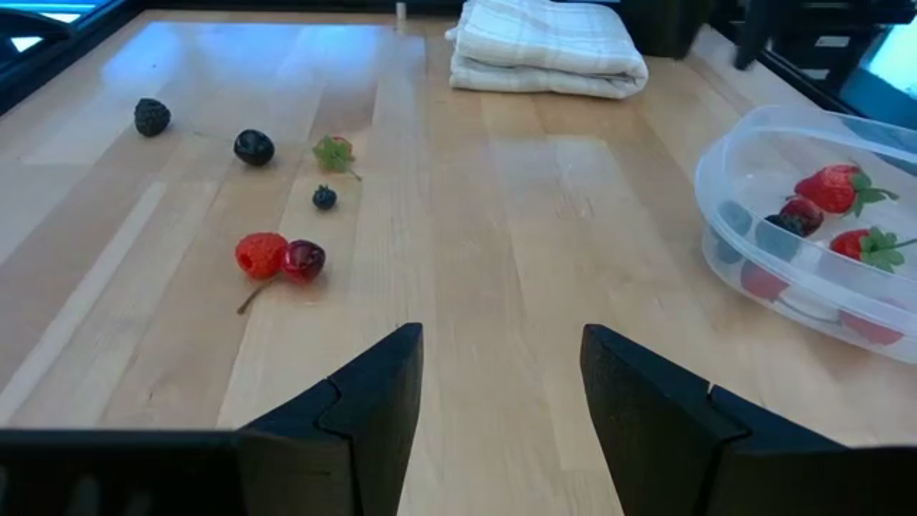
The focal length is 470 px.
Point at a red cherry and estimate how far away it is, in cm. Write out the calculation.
Position in the image: (304, 257)
Endpoints: (293, 279), (312, 242)
Size in pixels = √((312 - 293)² + (279 - 242)²) = 42 px
True size ≈ 2.1 cm
Depth = focal length × true size / size in pixels = 470 × 2.1 / 42 = 23.5 cm
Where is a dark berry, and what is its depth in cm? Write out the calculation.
Position in the image: (151, 112)
Endpoints: (152, 99), (152, 135)
Size in pixels = 135 - 99 = 36 px
True size ≈ 2.7 cm
Depth = focal length × true size / size in pixels = 470 × 2.7 / 36 = 35.2 cm
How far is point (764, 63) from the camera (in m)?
0.518
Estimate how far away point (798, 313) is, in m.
0.231
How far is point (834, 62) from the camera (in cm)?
63.4
